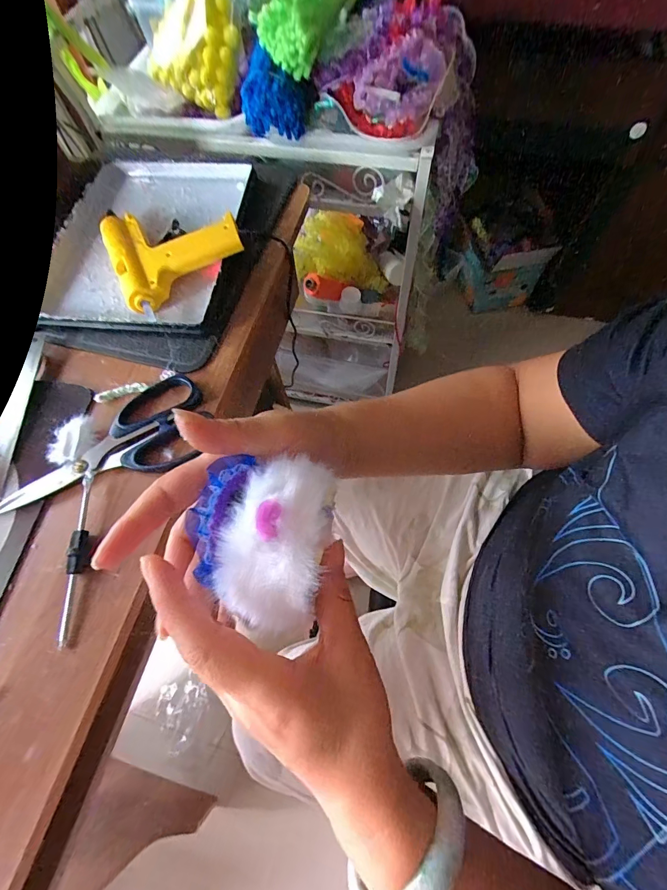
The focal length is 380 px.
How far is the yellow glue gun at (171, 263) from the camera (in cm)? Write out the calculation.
Endpoints: (103, 244), (243, 245)
Physical span ≈ 13.7 cm
Span in the image = √((243 − 103)² + (245 − 244)²) = 140 px
Distance = focal length × physical span ÷ span in the image = 380 × 13.7 ÷ 140 = 37.2 cm
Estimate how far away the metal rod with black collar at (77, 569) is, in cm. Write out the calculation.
Endpoints: (87, 467), (67, 644)
Physical span ≈ 13.1 cm
Span in the image = √((87 − 67)² + (644 − 467)²) = 178 px
Distance = focal length × physical span ÷ span in the image = 380 × 13.1 ÷ 178 = 28.0 cm
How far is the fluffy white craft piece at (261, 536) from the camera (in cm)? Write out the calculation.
Endpoints: (254, 458), (254, 637)
Physical span ≈ 8.6 cm
Span in the image = 637 − 458 = 179 px
Distance = focal length × physical span ÷ span in the image = 380 × 8.6 ÷ 179 = 18.3 cm
